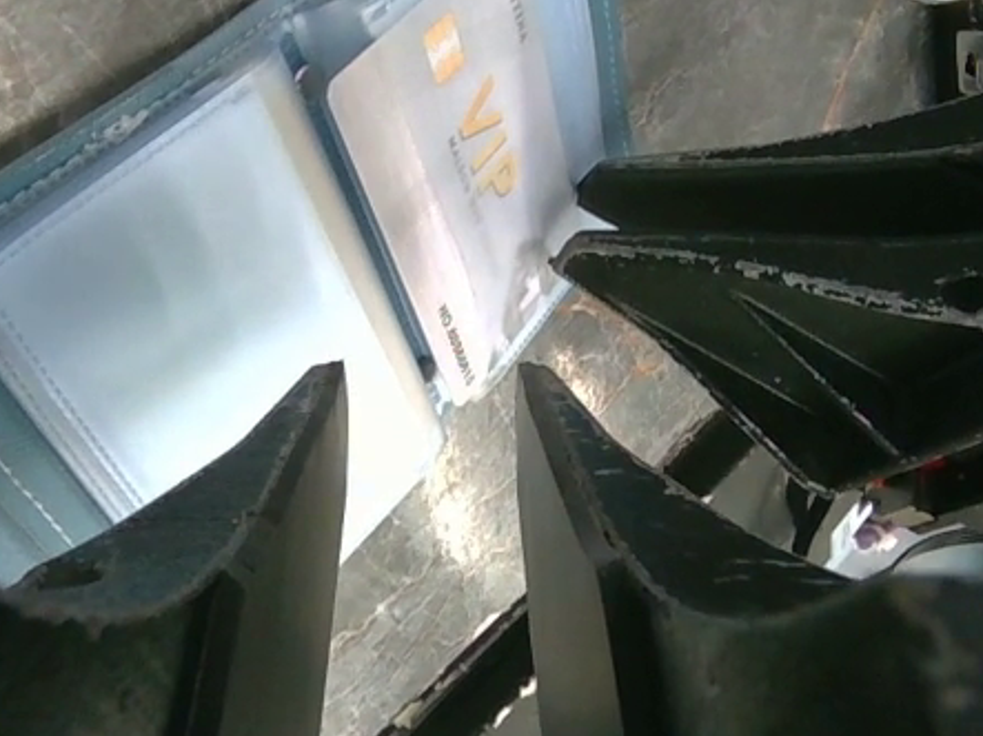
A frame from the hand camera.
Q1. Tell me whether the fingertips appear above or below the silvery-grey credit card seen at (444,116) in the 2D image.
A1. below

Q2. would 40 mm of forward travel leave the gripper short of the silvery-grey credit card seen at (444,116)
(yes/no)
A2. yes

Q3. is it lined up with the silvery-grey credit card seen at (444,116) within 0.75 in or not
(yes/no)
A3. yes

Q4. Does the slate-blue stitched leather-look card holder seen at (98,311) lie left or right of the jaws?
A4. left

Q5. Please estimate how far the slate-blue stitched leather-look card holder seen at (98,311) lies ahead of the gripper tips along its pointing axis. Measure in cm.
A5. 0.6 cm

